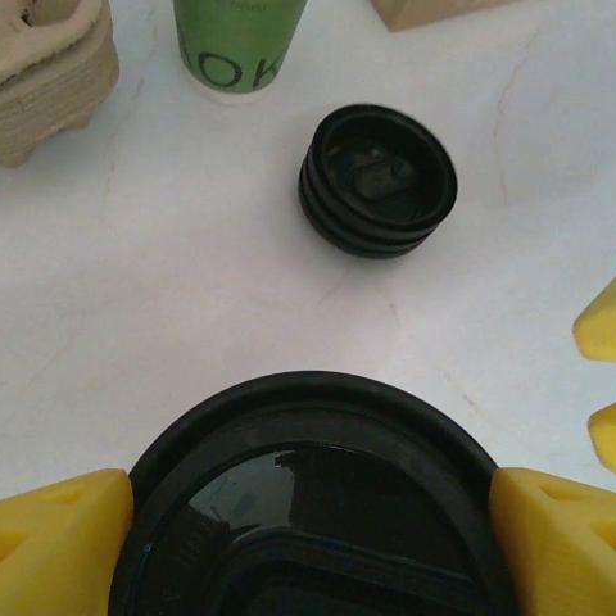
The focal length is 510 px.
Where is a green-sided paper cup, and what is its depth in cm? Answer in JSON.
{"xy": [235, 41], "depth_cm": 27.2}
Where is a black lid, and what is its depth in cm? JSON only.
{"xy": [309, 493], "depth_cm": 8.7}
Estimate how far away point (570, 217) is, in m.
0.37
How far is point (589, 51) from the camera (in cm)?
42.8
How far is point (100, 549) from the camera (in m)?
0.08
